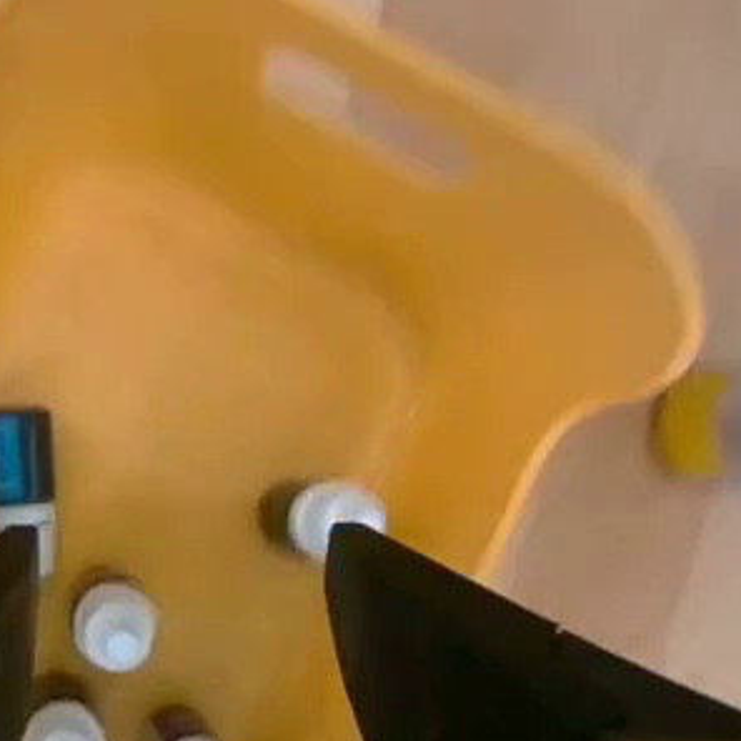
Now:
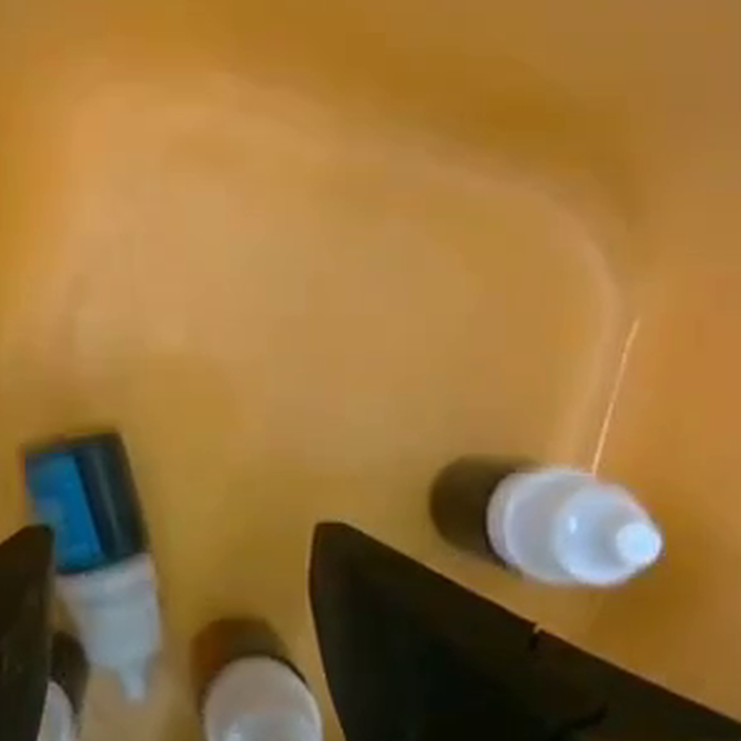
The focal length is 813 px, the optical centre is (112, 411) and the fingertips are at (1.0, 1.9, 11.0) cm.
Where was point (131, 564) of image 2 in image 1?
[40, 507]
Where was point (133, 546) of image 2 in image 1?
[44, 495]
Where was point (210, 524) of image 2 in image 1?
[103, 493]
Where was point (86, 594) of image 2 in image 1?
[3, 520]
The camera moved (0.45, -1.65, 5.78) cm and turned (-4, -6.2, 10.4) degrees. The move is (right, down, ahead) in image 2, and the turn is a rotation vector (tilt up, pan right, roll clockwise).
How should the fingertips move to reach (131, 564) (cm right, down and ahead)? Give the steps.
Same point in image 1: (40, 507)
Lens distortion: small
Without the rotation = (40, 507) rotated by (4, 6.2, -10.4) degrees = (141, 453)
Shift in y = 453 - 564 = -111 px
Pixels from centre = 453 - 411 = 42 px
Depth = (focal length * move down - pixels from centre * move ahead) / shift = (813 * (-1.65) - 42 * 5.78) / (-111) = (-1341.45 - 242.76) / (-111) = -1584.21 / (-111) = 14.3 cm
Right of the camera = (x - centre x) * depth / focal length = (131 - 112) * 14.3 / 813 = 0.3 cm
Down from the camera = (y - centre y) * depth / focal length = (564 - 411) * 14.3 / 813 = 2.7 cm
From the fingertips = (right, down, depth) - fingertips = (0.3, 2.7, 14.3) - (1.0, 1.9, 11.0) = (-0.7, 0.8, 3.3) cm
Between the fingers? no
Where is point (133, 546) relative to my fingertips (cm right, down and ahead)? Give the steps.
Same point in image 1: (44, 495)
Lens distortion: small
Without the rotation = (44, 495) rotated by (4, 6.2, -10.4) degrees = (143, 441)
Shift in y = 441 - 546 = -105 px
Pixels from centre = 441 - 411 = 30 px
Depth = (focal length * move down - pixels from centre * move ahead) / shift = (813 * (-1.65) - 30 * 5.78) / (-105) = (-1341.45 - 173.4) / (-105) = -1514.85 / (-105) = 14.4 cm
Right of the camera = (x - centre x) * depth / focal length = (133 - 112) * 14.4 / 813 = 0.4 cm
Down from the camera = (y - centre y) * depth / focal length = (546 - 411) * 14.4 / 813 = 2.4 cm
From the fingertips = (right, down, depth) - fingertips = (0.4, 2.4, 14.4) - (1.0, 1.9, 11.0) = (-0.6, 0.5, 3.4) cm
Between the fingers? no
